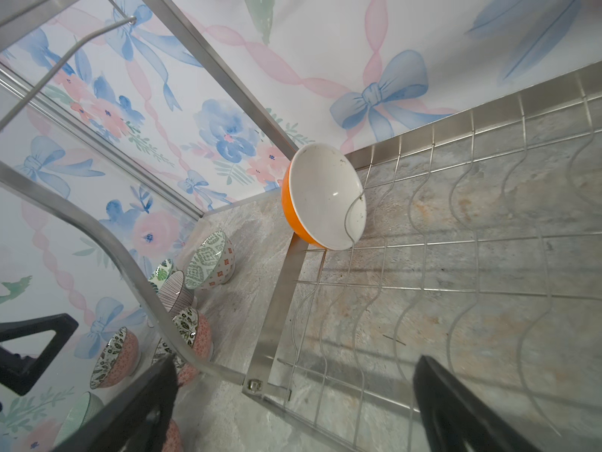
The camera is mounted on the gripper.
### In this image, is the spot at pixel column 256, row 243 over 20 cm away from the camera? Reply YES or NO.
YES.

